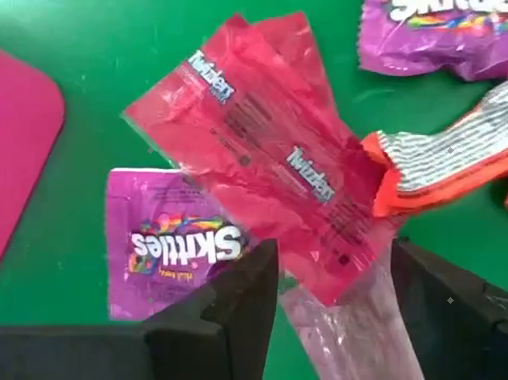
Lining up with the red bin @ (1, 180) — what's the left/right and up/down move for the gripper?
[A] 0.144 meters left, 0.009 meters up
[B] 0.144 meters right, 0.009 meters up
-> A
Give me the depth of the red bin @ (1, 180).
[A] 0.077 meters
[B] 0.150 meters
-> B
